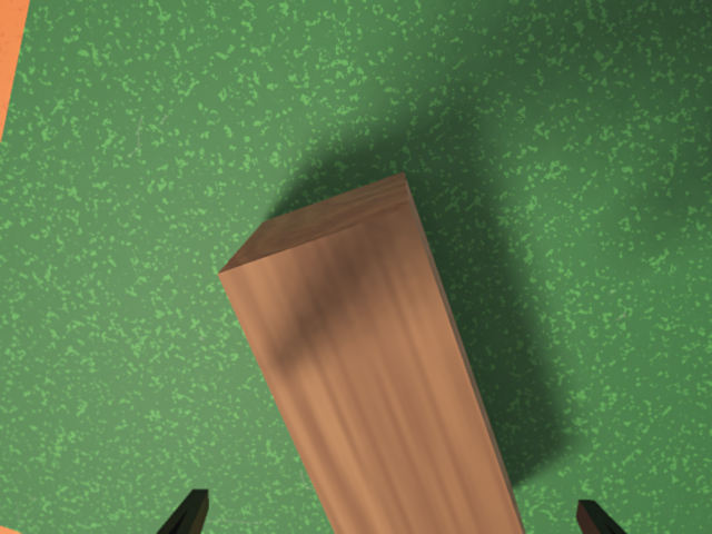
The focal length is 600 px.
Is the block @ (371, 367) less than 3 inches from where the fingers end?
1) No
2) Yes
2
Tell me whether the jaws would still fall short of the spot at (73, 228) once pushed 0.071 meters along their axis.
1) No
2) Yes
2
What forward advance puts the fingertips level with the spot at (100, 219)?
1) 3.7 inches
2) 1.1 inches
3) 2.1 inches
1
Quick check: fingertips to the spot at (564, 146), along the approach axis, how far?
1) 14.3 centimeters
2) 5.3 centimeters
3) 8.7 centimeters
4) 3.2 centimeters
3
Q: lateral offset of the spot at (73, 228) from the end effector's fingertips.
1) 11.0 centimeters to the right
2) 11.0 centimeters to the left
2
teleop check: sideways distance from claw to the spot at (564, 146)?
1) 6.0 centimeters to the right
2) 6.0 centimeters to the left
1
